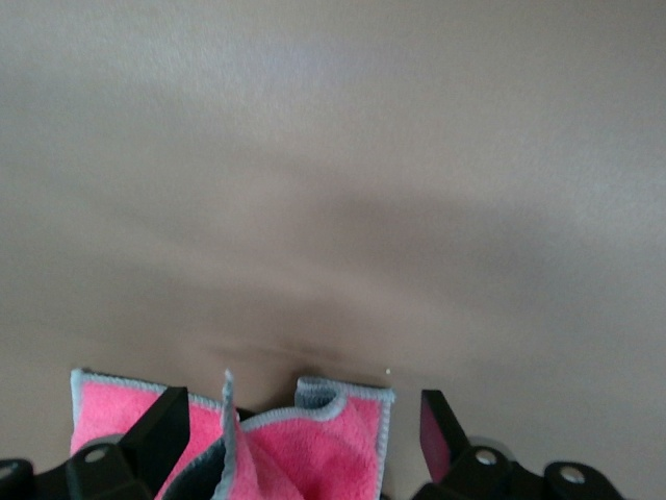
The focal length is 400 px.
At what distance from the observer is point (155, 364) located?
207 mm

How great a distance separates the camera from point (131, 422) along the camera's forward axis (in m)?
0.206

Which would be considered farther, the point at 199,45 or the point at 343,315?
the point at 343,315

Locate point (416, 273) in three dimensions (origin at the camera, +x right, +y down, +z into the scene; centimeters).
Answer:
(3.8, 1.0, 19.0)

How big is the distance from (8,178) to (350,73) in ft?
0.541

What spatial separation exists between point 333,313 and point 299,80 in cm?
10.7

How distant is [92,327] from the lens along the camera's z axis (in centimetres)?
20.4

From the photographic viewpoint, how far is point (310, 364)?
20.4 cm

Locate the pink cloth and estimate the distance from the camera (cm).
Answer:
(302, 443), 19.2 cm

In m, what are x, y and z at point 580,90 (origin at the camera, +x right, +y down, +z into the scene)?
(0.103, -0.068, 0.168)

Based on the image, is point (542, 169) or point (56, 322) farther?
point (56, 322)

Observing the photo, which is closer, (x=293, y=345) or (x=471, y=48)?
(x=471, y=48)

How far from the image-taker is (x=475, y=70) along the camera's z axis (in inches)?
6.60

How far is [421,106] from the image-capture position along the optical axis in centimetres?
17.2

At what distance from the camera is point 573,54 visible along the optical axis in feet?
0.540

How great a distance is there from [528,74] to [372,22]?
6.9 cm

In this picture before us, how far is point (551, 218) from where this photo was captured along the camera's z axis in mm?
181

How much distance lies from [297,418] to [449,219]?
0.118 m
